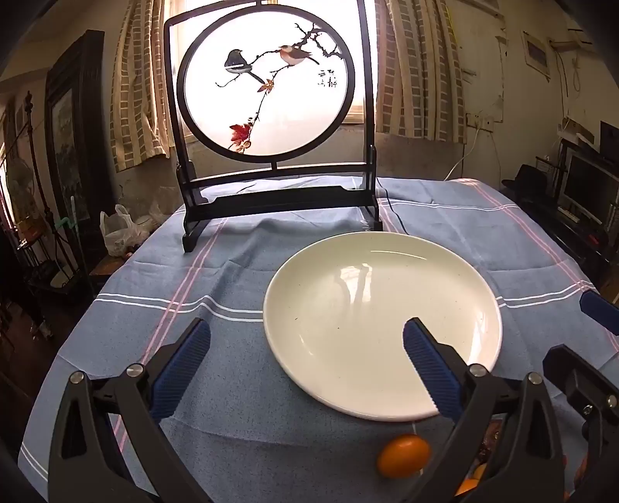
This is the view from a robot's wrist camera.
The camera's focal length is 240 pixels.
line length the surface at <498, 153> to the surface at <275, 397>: 1.45m
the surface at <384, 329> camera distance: 0.23m
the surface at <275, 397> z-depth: 0.18m
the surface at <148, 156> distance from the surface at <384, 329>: 1.08m
